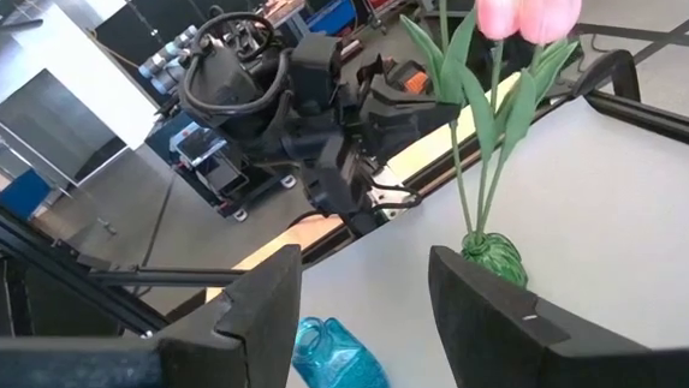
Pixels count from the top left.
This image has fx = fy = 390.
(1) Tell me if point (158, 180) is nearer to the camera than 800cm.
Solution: yes
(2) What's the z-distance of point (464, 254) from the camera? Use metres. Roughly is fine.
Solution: 0.43m
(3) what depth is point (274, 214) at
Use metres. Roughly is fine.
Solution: 2.56m
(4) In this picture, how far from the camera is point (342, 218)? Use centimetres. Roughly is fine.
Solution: 62cm
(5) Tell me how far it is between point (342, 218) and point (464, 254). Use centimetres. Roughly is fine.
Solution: 23cm
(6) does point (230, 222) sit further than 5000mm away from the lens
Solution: no
